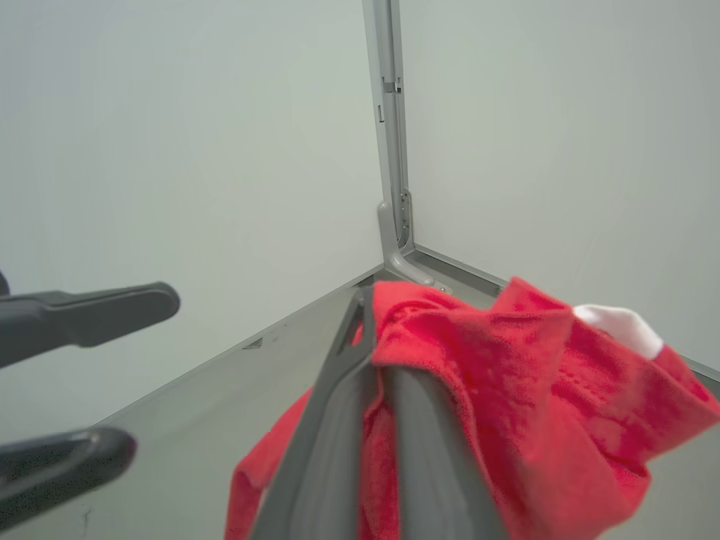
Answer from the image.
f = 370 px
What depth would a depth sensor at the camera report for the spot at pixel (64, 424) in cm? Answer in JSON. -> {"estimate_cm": 64.3}
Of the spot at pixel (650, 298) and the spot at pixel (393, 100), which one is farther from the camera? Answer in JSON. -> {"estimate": "spot at pixel (393, 100)"}
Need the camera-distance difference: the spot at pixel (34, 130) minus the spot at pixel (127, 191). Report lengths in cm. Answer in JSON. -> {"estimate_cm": -9.4}
